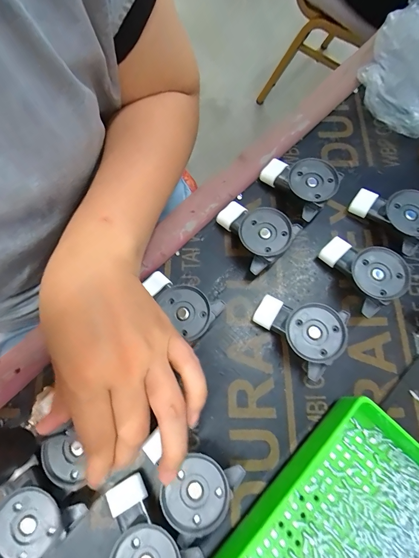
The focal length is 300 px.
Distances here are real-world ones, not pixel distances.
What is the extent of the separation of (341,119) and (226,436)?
320 mm

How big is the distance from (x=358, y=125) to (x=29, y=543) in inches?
17.06

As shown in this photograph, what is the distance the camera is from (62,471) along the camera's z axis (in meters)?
0.196

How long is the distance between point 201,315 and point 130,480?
0.406 feet

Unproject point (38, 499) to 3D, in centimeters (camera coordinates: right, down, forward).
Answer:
(-10.9, 14.1, 19.2)

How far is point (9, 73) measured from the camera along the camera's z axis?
0.161 m

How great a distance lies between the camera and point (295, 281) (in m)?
0.260

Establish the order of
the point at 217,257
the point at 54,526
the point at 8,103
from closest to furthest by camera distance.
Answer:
the point at 8,103 → the point at 54,526 → the point at 217,257

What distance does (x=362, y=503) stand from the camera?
7.88 inches

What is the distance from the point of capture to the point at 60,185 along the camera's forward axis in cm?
21.6

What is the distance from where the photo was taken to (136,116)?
0.829ft

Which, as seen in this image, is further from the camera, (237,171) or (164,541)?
(237,171)

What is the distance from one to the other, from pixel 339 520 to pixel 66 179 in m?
0.299

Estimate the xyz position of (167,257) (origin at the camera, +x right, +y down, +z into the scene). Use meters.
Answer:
(-0.036, -0.019, 0.263)

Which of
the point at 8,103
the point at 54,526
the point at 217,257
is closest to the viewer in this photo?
the point at 8,103

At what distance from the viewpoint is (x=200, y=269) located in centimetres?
26.6

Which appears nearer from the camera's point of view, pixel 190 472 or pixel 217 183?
pixel 190 472

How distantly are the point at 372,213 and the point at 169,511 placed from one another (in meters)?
0.278

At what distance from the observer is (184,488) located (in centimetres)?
19.4

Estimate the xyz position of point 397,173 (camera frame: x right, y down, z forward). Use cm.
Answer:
(18.5, -10.3, 29.5)

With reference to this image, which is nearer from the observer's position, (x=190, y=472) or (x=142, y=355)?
(x=142, y=355)

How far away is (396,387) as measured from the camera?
238 mm

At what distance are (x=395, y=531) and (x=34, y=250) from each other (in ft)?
1.072
